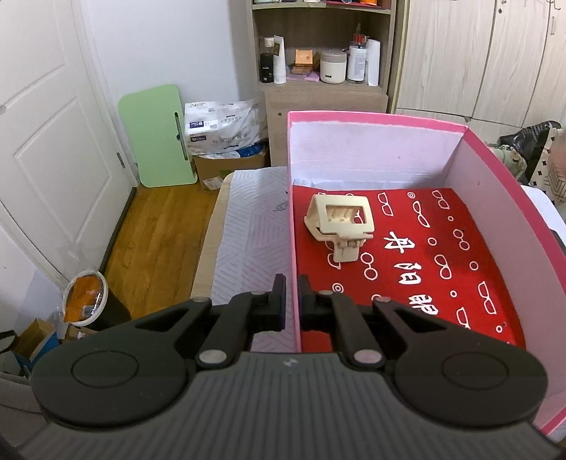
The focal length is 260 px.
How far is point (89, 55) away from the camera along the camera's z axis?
31.90 inches

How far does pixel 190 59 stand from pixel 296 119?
1044mm

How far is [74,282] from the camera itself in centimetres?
63.8

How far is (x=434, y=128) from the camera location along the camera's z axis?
9.74 inches

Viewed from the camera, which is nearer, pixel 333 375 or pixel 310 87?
pixel 333 375

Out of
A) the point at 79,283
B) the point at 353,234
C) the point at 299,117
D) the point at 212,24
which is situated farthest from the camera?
the point at 212,24

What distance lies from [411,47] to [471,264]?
2.636ft

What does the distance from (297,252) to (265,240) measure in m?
0.072

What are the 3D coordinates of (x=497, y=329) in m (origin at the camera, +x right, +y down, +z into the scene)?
(0.168, 0.094, 0.158)

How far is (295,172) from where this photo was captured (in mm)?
284

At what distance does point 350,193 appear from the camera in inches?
11.26

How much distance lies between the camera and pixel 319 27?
893 millimetres

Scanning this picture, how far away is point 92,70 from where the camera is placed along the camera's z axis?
33.79 inches

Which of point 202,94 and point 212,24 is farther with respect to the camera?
point 202,94

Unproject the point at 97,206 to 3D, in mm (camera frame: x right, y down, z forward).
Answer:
(-870, -39, 982)

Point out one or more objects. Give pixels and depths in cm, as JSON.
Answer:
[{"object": "pink-rimmed white cardboard box", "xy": [375, 119], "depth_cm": 24.9}, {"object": "red printed cloth", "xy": [442, 255], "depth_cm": 22.4}]

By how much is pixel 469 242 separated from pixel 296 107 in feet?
2.601

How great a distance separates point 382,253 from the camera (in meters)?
0.227
